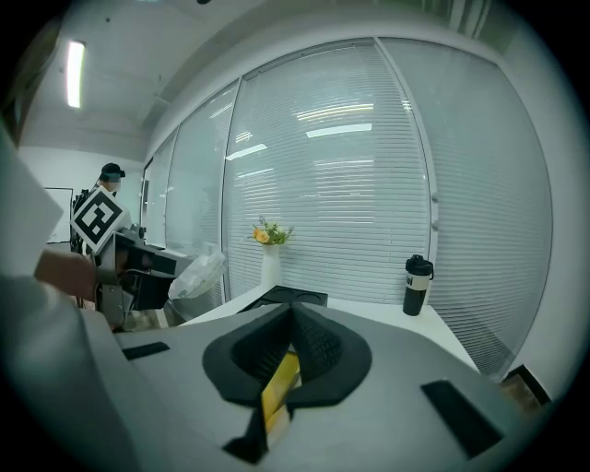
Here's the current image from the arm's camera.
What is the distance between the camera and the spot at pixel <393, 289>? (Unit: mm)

~475 millimetres

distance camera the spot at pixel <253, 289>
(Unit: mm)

~631 millimetres

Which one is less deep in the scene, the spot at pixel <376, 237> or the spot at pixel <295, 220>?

the spot at pixel <376, 237>

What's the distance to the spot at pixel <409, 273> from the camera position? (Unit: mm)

~382 millimetres

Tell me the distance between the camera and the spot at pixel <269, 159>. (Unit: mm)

~684 millimetres

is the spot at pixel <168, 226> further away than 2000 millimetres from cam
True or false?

false

